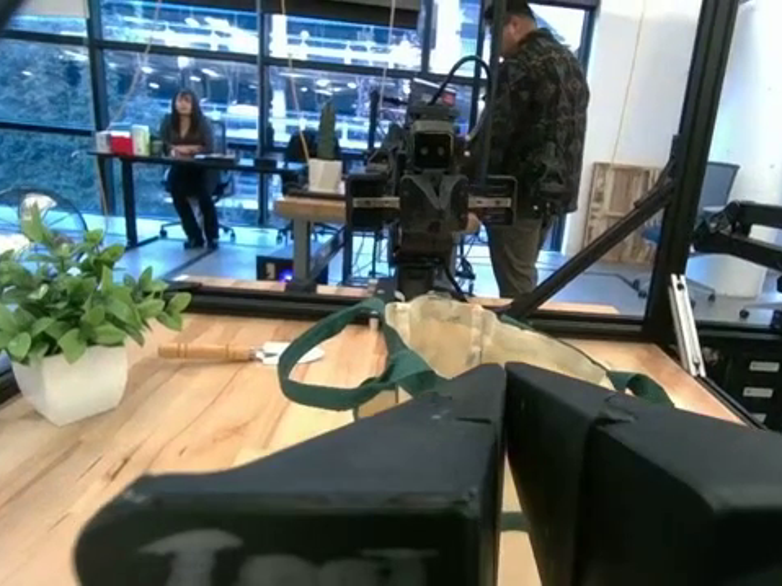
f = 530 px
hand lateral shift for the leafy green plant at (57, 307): left by 31.8 cm
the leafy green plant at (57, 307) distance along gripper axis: 27.9 cm
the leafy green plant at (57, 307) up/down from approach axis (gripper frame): down by 9.0 cm
